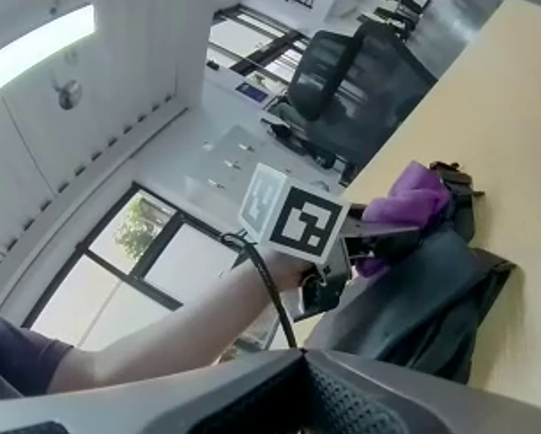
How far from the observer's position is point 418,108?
2.369 feet

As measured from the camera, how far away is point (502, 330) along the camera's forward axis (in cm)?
16.1

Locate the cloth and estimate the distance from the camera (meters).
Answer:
[412, 195], 0.273 meters

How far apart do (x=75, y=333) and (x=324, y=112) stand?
9.563 feet

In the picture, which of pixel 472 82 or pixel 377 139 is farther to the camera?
pixel 377 139

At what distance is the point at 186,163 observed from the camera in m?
3.199

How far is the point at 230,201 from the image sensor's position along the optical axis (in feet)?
8.115

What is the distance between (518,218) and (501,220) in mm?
24

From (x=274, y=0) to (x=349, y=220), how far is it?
22.194ft

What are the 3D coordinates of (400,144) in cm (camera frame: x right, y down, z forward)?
(38.2, -22.1, 72.3)

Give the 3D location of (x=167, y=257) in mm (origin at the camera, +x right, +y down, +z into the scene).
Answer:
(-1128, 433, 2845)

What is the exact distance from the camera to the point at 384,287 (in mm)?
270

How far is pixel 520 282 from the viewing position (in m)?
0.166

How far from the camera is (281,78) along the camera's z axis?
4364mm

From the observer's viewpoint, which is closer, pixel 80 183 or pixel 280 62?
pixel 80 183

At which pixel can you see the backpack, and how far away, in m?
(428, 294), 0.194 m

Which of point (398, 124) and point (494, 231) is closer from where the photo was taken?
point (494, 231)

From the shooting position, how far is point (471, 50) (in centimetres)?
50.0

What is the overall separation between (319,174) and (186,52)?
7.271 ft
